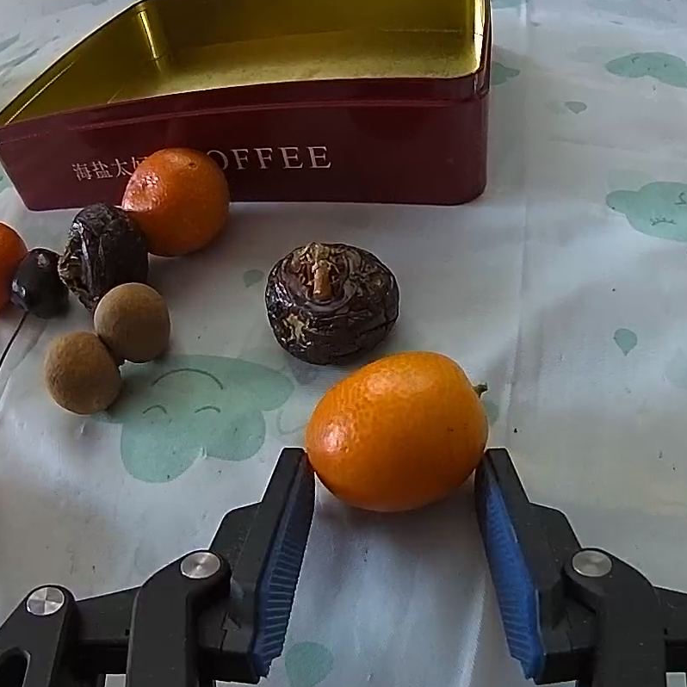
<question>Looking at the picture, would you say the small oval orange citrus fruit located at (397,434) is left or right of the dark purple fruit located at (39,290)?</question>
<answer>right</answer>
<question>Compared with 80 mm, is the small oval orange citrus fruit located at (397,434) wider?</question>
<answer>no</answer>
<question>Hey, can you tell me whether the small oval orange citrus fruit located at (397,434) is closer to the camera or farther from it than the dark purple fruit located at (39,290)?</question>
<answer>closer</answer>
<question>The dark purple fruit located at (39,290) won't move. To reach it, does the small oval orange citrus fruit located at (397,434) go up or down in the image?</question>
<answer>up</answer>
